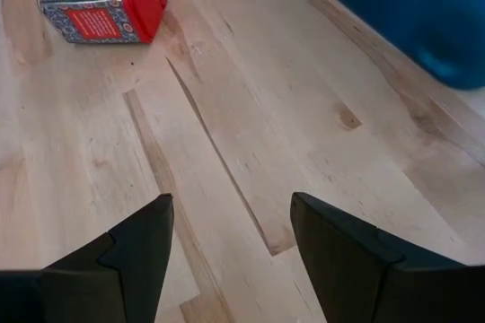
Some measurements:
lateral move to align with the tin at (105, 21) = left: 9.1 centimeters
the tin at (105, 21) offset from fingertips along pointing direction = 15.0 centimeters
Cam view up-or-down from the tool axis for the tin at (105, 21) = up
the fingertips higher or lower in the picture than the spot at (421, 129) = lower
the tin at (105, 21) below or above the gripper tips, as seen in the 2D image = above
